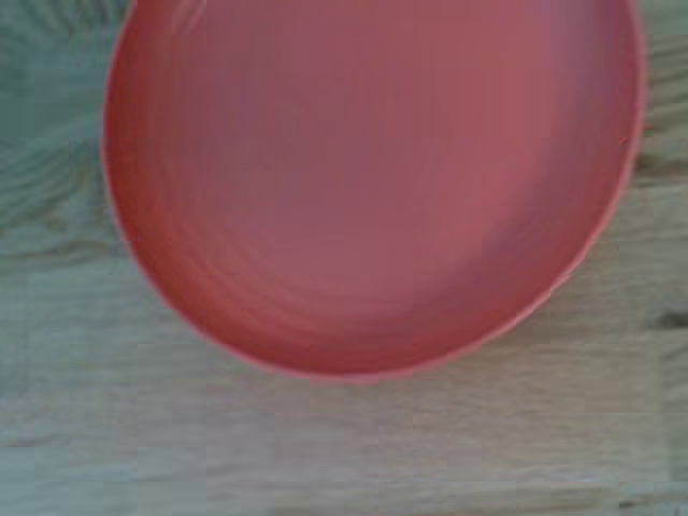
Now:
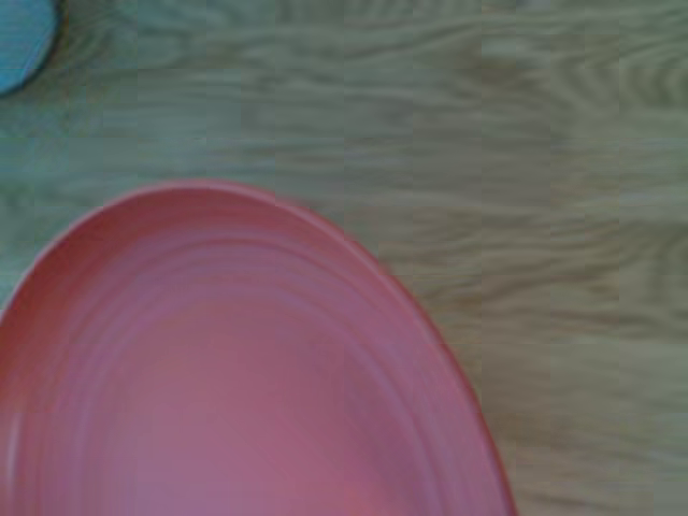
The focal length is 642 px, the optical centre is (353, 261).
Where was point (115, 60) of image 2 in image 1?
out of view
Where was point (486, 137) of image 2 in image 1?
out of view
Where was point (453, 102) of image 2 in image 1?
out of view
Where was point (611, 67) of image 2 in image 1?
out of view
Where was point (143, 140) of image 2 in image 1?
out of view
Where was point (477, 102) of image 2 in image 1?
out of view
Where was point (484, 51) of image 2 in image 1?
out of view
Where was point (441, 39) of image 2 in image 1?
out of view
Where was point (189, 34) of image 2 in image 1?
out of view
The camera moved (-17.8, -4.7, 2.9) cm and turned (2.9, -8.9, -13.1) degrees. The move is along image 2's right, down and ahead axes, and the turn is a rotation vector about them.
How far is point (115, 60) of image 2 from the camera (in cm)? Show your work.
Match in image 1: out of view, so can't triangulate
Depth: about 37.6 cm
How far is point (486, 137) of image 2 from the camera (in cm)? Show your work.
Match in image 1: out of view, so can't triangulate
Depth: about 31.0 cm
